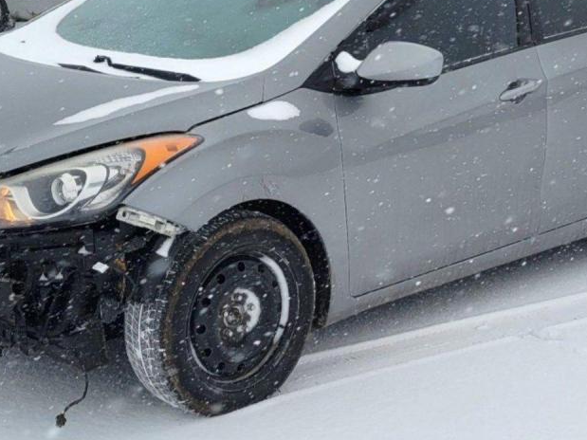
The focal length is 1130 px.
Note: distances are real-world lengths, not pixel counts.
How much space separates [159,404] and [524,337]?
5.09 ft

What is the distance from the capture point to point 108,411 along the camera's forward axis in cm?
382

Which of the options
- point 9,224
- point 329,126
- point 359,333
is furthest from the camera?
point 359,333

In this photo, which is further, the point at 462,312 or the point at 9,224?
the point at 462,312

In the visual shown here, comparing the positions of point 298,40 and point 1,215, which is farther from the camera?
point 298,40

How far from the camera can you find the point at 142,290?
346cm

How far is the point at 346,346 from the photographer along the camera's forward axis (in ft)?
14.7

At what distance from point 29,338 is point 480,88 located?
205cm

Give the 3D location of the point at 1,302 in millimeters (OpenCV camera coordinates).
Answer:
(-856, 240, 3304)

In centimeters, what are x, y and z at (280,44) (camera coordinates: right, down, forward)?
(-5, -64, 406)

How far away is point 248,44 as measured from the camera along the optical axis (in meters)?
4.14

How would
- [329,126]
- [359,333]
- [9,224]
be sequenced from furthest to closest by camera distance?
[359,333]
[329,126]
[9,224]

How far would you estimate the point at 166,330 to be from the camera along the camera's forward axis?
11.5 ft

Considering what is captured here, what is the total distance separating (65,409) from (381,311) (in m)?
1.67

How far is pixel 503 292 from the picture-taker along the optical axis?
513 centimetres

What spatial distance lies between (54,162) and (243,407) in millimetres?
1055

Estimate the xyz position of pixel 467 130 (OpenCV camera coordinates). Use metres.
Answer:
(0.68, -0.35, 4.38)

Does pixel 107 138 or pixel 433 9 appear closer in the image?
pixel 107 138

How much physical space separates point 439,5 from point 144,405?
1.93m

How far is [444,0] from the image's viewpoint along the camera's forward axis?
4472 millimetres

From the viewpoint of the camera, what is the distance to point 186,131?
3.59 meters

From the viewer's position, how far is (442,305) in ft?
16.2

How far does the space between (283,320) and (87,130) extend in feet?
3.08
